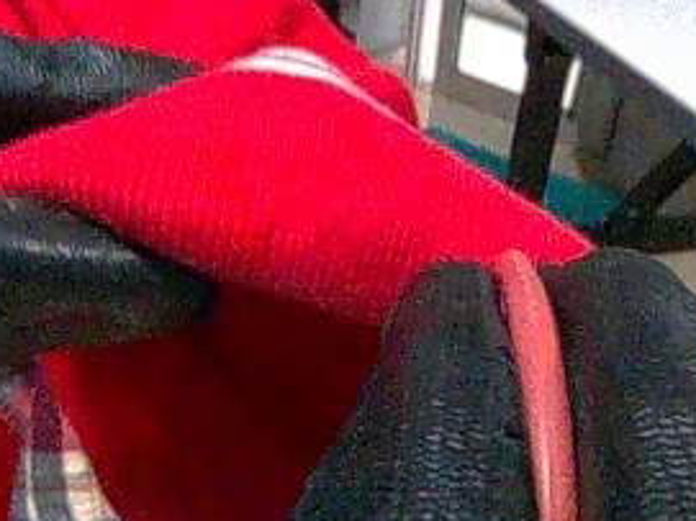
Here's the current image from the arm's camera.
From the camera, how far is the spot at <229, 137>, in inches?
4.3 inches.
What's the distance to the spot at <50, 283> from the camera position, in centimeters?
11.0 centimeters.
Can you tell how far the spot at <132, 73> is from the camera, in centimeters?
12.6 centimeters.
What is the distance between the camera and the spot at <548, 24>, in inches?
23.3 inches.
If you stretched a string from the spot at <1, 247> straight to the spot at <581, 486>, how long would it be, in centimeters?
6.7 centimeters.
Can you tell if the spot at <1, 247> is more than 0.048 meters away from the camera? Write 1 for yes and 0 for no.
1
